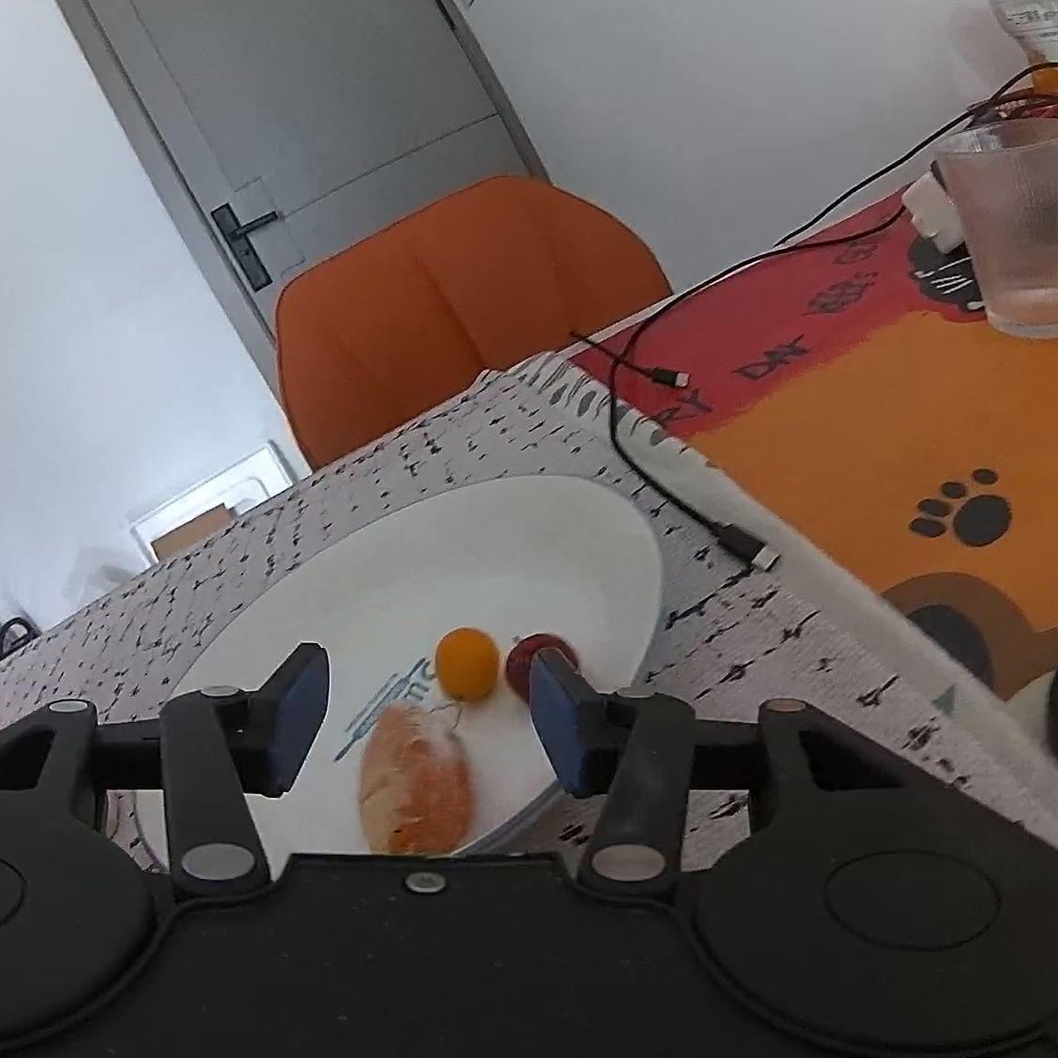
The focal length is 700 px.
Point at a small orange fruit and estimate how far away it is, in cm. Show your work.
Location: (464, 654)
Edge pixels: (467, 628), (467, 701)
Size in the image = 701 - 628 = 73 px
Actual size: about 2.5 cm
Depth = focal length * actual size / size in the image = 700 * 2.5 / 73 = 24.0 cm
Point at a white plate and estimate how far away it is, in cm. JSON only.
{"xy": [517, 557], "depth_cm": 27.9}
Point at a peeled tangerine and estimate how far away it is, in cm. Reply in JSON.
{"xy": [413, 786], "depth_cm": 18.4}
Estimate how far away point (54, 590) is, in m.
1.830
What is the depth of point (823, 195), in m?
0.758
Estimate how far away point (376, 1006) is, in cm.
4.1
